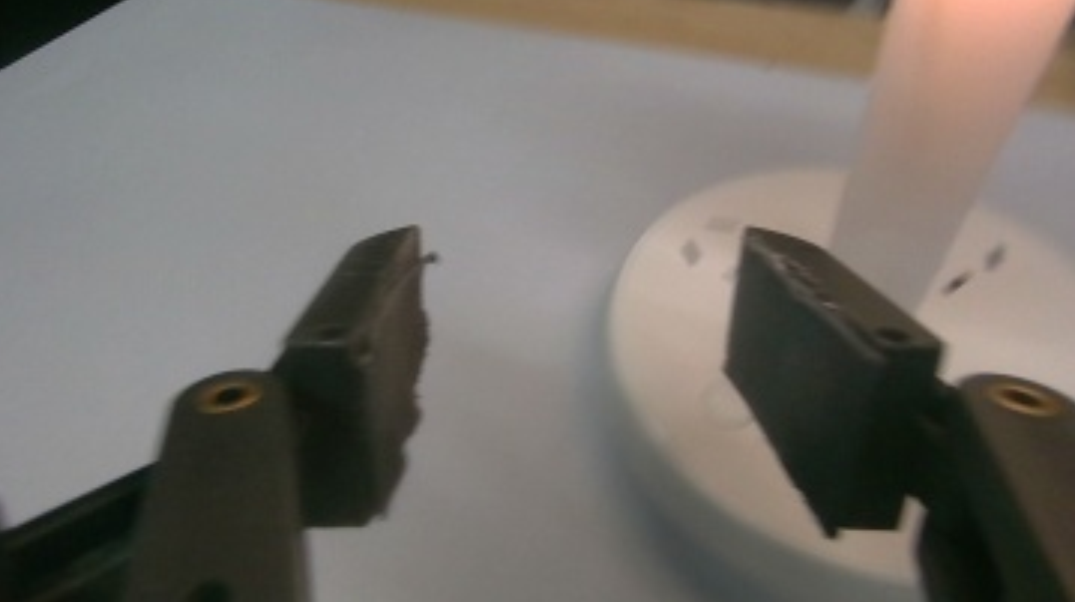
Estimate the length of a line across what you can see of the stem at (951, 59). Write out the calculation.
True span ≈ 2.4 cm
Endpoints: (887, 25), (1026, 100)
Apparent span = √((1026 - 887)² + (100 - 25)²) = 158 px
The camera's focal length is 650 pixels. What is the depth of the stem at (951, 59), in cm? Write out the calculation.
Depth = focal length × true span / apparent span = 650 × 2.4 / 158 = 9.9 cm
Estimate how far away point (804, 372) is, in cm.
8.1
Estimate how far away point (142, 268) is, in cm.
24.0
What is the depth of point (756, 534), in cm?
12.7
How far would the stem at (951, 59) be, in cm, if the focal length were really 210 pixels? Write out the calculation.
Depth = focal length × true span / apparent span = 210 × 2.4 / 158 = 3.2 cm
